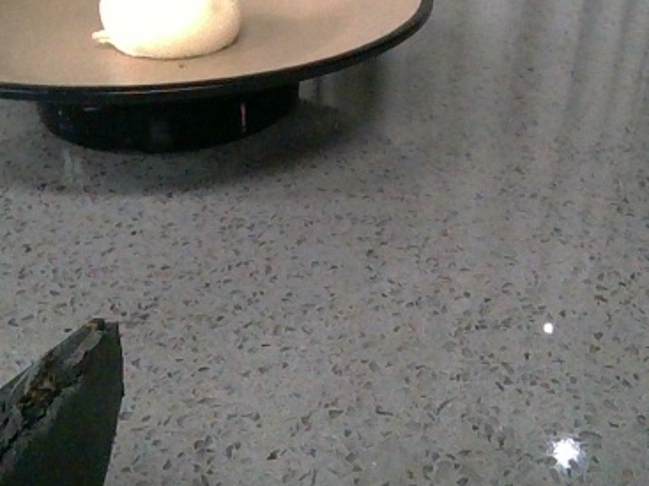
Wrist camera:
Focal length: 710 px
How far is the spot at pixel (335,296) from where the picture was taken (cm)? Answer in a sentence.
The z-distance from the camera to the spot at pixel (335,296) is 19.7 cm.

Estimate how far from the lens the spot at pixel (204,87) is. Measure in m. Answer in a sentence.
The depth of the spot at pixel (204,87) is 0.197 m.

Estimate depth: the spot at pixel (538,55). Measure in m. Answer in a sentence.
Measured from the camera, the spot at pixel (538,55) is 0.352 m away.

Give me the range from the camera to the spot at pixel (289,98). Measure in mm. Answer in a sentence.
The z-distance from the camera to the spot at pixel (289,98) is 299 mm.

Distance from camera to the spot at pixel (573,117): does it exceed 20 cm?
Yes

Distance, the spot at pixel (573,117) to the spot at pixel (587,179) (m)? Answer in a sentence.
The spot at pixel (587,179) lies at a distance from the spot at pixel (573,117) of about 0.054 m.

